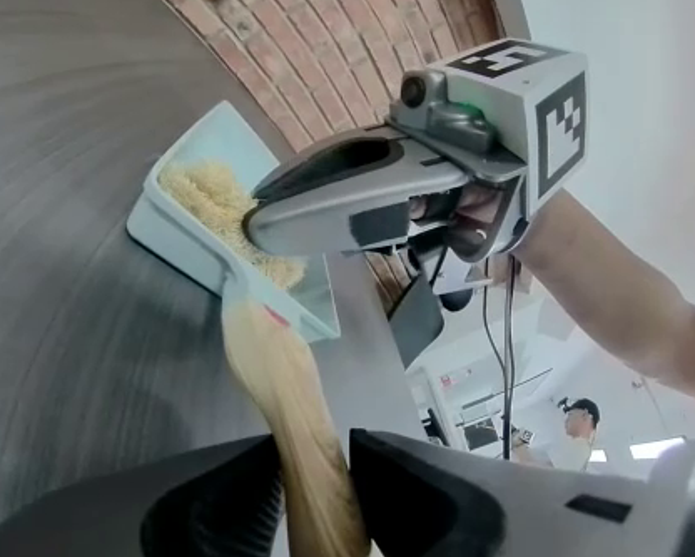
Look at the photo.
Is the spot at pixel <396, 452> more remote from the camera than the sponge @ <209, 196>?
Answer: no
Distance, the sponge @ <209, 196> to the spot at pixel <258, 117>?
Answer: around 0.513 meters
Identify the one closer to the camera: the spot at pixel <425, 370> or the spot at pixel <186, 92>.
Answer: the spot at pixel <186, 92>
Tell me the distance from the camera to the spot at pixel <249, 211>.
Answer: around 0.113 meters
